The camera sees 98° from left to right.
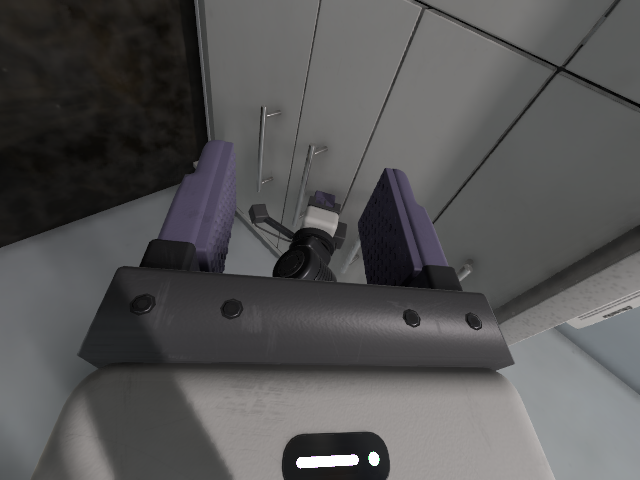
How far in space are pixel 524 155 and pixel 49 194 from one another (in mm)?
980

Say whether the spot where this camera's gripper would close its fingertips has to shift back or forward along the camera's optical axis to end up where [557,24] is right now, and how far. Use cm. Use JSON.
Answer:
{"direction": "forward", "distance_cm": 10.6}

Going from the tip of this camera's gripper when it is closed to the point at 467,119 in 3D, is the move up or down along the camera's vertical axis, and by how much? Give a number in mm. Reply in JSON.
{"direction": "up", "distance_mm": 112}

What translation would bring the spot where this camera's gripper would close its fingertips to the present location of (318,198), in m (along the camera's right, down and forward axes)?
(0.004, -0.051, 0.374)

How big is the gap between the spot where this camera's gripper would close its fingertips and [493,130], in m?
0.276

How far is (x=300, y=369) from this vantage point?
0.058 m

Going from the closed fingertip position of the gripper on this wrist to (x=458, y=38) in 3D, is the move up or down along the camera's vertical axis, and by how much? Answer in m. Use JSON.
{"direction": "up", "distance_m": 0.183}

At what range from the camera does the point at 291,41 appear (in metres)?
0.431

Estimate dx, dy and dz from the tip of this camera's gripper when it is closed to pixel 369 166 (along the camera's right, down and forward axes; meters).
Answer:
(0.084, -0.092, 0.309)

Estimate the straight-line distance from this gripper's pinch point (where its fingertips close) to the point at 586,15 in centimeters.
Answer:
28.4

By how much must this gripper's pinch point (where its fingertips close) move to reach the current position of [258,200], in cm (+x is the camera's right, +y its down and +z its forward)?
(-15.7, -8.2, 61.4)

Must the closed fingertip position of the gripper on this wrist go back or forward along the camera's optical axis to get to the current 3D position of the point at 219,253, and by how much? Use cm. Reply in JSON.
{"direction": "back", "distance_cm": 3.1}

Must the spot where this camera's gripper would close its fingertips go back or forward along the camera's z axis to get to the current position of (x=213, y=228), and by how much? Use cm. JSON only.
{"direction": "back", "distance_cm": 4.5}

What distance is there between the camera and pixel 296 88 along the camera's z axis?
468 millimetres

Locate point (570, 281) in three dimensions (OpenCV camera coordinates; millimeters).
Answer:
(262, 43, 292)

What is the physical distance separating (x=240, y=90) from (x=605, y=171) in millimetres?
588

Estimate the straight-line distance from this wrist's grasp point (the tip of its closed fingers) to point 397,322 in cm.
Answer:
7.9

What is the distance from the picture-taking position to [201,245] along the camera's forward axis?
0.077 m

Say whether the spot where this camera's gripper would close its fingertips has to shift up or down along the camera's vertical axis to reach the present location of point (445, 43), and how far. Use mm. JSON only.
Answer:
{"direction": "up", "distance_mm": 184}

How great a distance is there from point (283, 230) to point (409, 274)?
14.06 inches
